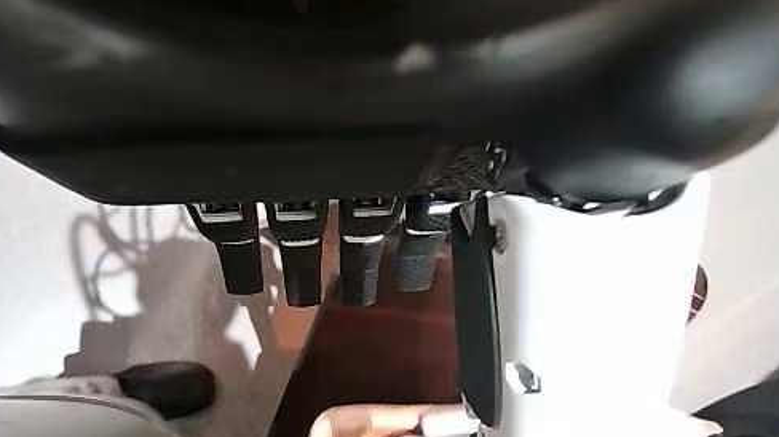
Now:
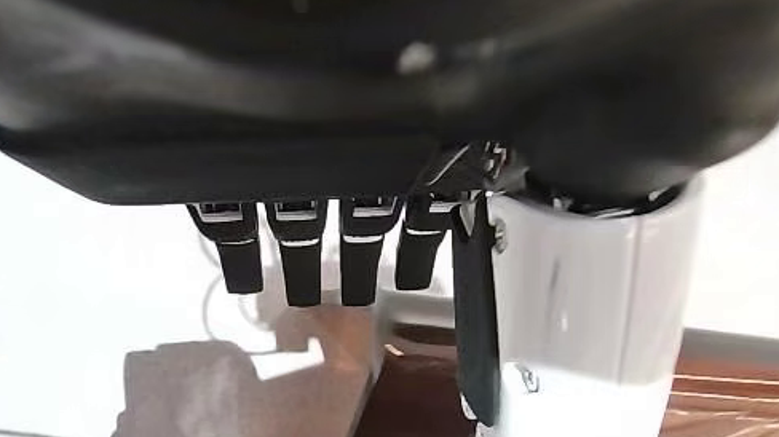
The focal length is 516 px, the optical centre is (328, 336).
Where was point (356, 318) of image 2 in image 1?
hidden
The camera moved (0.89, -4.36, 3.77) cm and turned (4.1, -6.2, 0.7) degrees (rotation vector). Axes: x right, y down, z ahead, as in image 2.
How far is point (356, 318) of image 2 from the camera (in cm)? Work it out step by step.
Same point in image 1: hidden, so can't triangulate
Depth: about 56.1 cm
